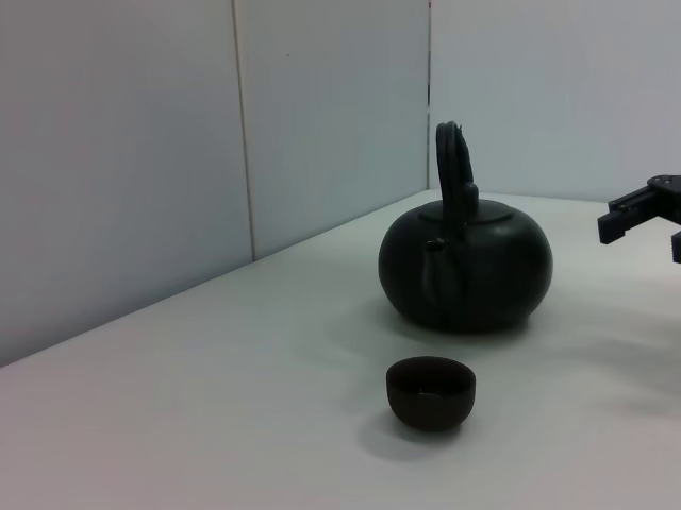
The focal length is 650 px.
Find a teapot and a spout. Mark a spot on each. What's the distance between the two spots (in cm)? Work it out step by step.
Teapot: at (466, 260), depth ≈ 45.5 cm
Spout: at (443, 276), depth ≈ 43.4 cm
Gap in the image plane ≈ 2.2 cm
Depth gap = 45.5 - 43.4 = 2.1 cm
Straight-line distance = √(gap in the image plane² + depth gap²) = √(2.2² + 2.1²) = 3.0 cm
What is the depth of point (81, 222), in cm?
51.9
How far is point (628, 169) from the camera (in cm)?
84.9
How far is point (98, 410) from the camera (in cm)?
41.0
